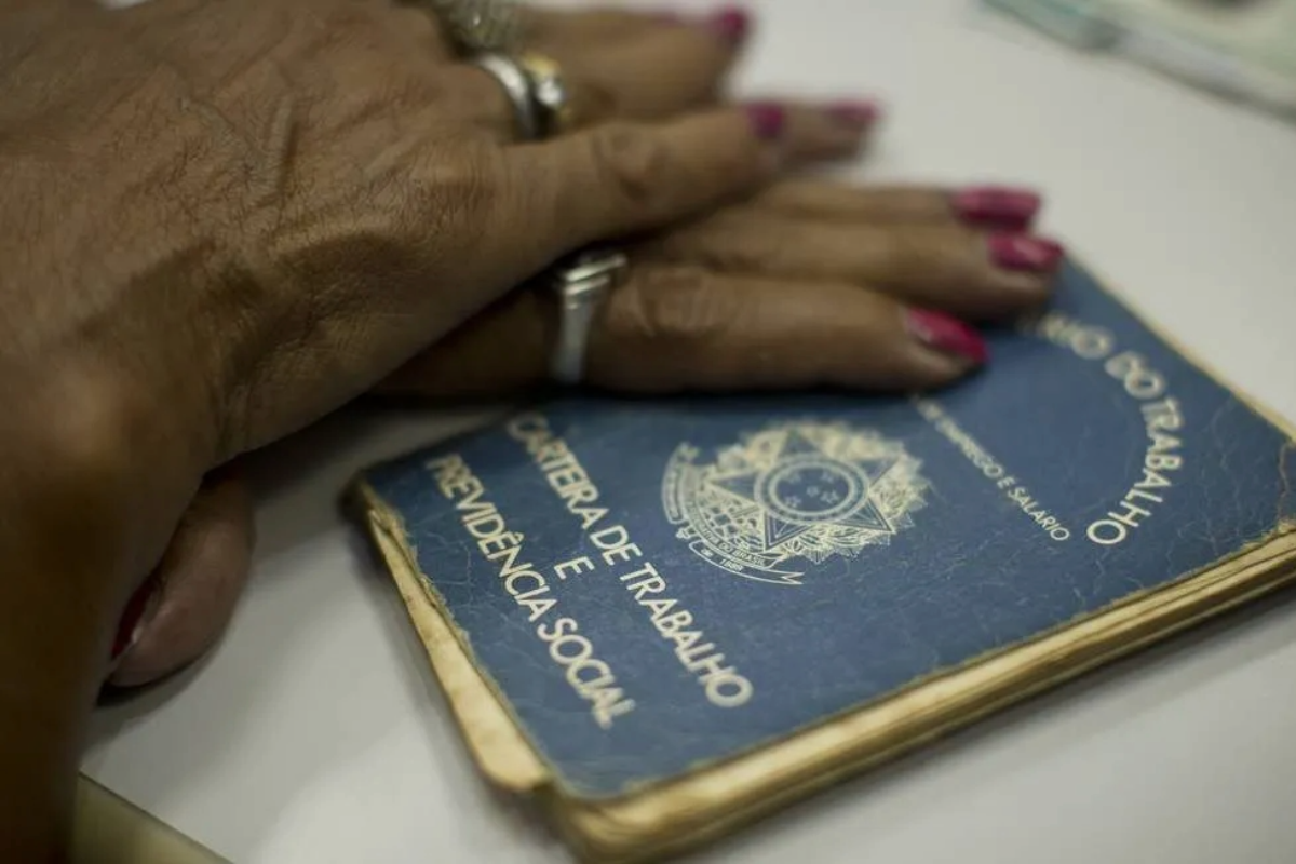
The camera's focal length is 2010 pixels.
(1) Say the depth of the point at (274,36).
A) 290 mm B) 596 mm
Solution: A
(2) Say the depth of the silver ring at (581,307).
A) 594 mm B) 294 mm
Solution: B
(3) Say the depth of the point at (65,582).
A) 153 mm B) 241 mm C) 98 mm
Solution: B
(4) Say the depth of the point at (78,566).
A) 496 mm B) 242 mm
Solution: B
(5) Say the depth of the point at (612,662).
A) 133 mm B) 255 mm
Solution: B
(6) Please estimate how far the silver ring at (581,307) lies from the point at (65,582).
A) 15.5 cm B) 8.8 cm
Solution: B
